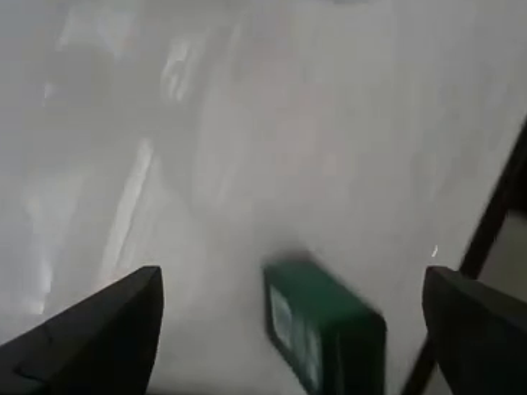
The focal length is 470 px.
finger-to-dark block at (325, 335) gap	0.115 metres
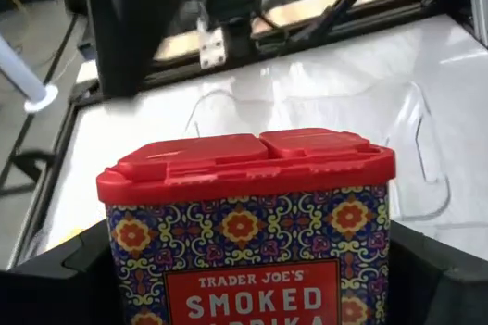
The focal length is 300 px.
finger-to-red paprika tin at (248, 222) gap	0.049 metres
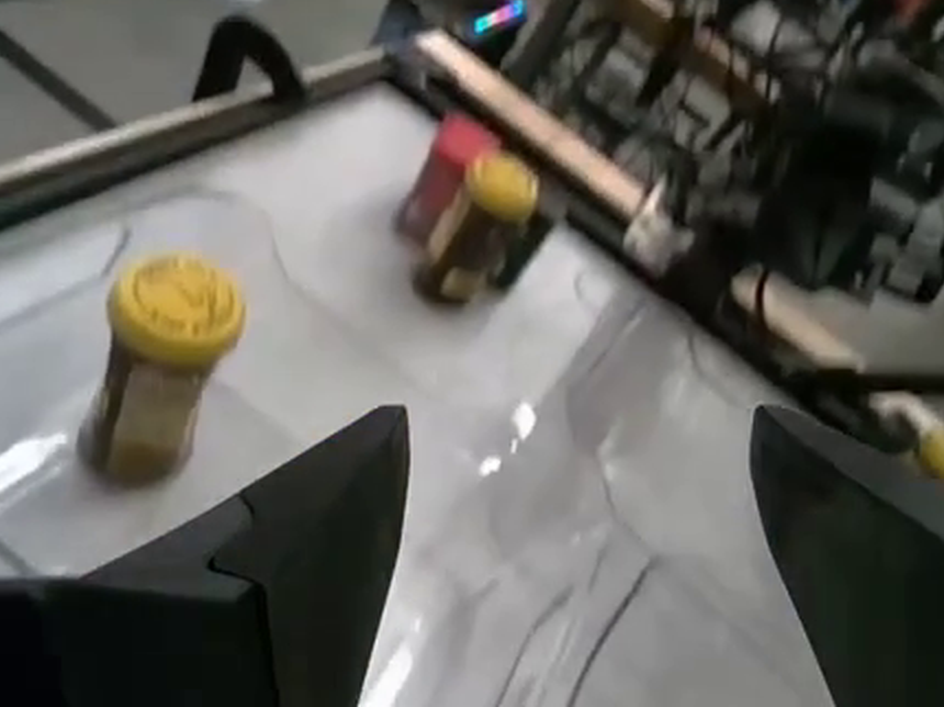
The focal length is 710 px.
finger-to-yellow-lidded spice jar at (156, 356) gap	0.211 metres
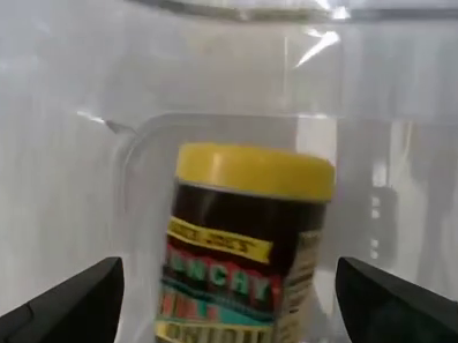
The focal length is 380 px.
finger-to-yellow-lidded spice jar at (245, 277) gap	0.014 metres
